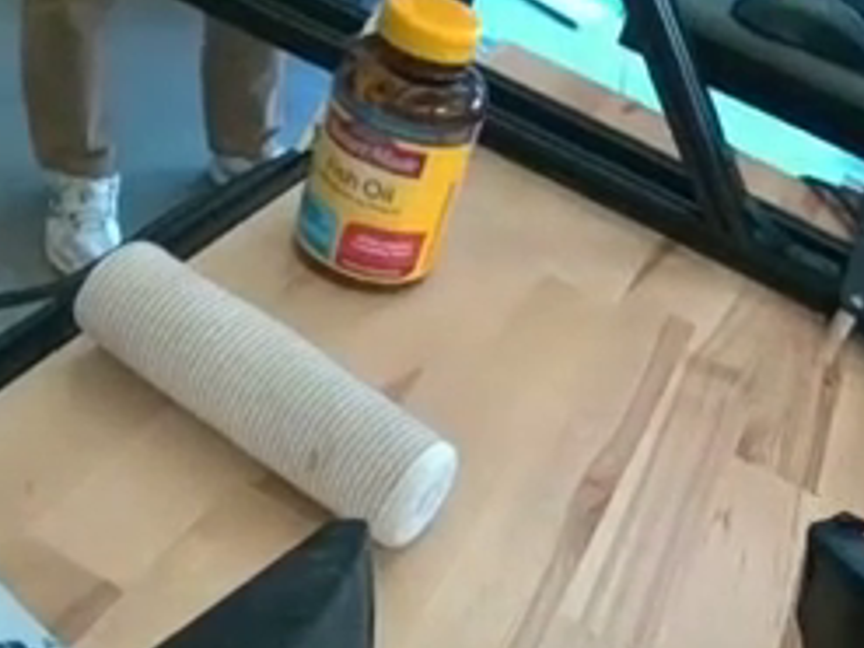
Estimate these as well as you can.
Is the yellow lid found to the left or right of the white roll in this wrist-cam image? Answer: right
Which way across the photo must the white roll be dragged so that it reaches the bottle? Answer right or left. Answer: right
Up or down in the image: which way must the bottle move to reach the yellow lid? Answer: up
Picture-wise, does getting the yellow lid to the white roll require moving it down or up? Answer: down
